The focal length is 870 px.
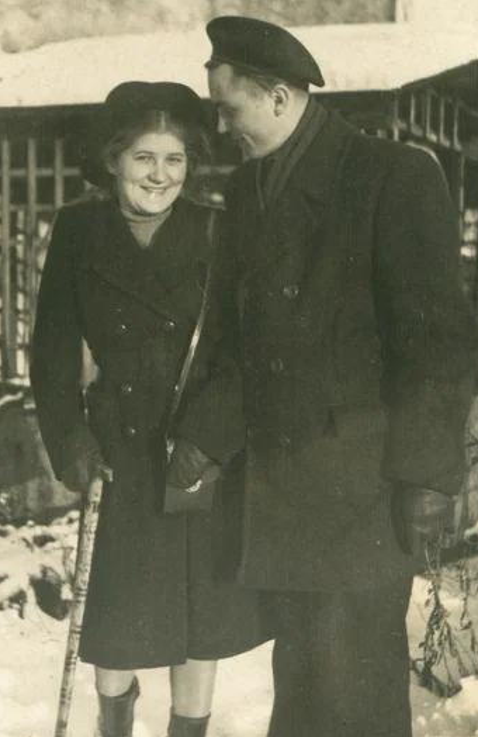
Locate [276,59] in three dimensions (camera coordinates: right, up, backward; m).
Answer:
(0.10, 0.82, -2.32)

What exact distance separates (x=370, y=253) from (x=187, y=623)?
134 cm

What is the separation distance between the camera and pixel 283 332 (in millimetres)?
2345

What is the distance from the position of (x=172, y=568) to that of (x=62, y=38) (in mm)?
2264

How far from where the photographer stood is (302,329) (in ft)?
7.63

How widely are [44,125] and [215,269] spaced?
2100 mm

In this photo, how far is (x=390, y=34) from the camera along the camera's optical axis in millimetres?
3530

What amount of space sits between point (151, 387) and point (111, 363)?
153 millimetres

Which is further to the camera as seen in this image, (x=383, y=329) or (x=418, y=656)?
(x=418, y=656)

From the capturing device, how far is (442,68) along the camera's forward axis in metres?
3.33

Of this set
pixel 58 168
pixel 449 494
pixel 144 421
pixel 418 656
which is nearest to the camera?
pixel 449 494

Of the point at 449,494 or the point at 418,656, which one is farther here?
the point at 418,656

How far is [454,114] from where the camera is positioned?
3.64 meters

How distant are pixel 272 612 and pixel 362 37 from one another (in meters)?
2.42

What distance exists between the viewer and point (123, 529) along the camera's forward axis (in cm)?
281

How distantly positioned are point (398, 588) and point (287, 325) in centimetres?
80

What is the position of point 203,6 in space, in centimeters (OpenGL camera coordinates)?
(-16, 157, -377)

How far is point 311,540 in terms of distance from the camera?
2406mm

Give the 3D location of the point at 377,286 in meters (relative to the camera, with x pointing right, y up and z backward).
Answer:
(0.36, 0.21, -2.26)

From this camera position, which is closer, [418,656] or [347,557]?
[347,557]

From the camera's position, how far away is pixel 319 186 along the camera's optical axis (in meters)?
2.32

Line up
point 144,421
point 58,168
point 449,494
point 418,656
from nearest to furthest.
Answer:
point 449,494 → point 144,421 → point 418,656 → point 58,168

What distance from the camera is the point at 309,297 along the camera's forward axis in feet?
7.58
